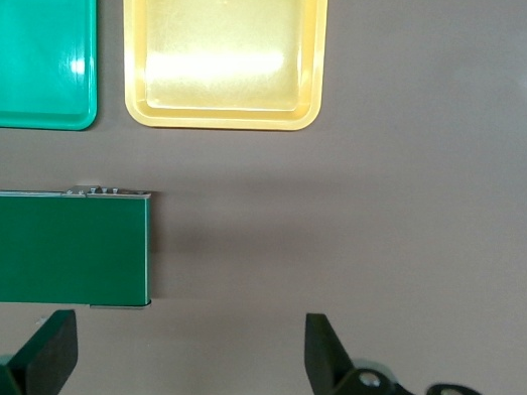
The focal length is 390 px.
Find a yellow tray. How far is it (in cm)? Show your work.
Pixel: (225, 13)
Endpoints: (125, 33), (324, 33)
Size in the image = 324 - 125 = 199 px
Actual size ≈ 26.3 cm
Distance = focal length × actual size / size in the image = 390 × 26.3 / 199 = 51.5 cm
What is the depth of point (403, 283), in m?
0.600
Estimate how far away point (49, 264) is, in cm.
51.8
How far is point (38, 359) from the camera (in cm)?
11.8
